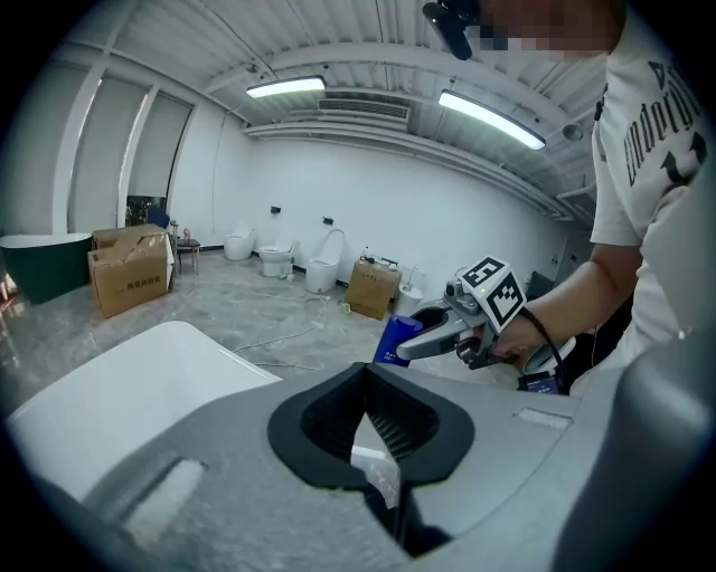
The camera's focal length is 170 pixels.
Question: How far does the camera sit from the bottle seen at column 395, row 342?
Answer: 0.23 m

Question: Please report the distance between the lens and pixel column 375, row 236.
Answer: 2.82 m

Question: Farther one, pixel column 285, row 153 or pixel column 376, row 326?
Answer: pixel column 285, row 153

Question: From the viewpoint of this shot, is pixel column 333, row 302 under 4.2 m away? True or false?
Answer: true

